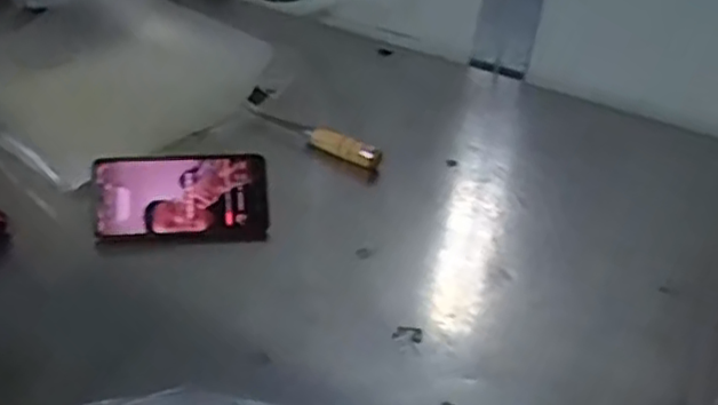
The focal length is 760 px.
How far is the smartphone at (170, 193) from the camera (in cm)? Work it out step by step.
Edges: (95, 208), (268, 204)
True span parallel to the image plane ≈ 16.1 cm
Span in the image = √((268 − 95)² + (208 − 204)²) = 173 px
Depth = focal length × true span / span in the image = 760 × 16.1 / 173 = 70.7 cm
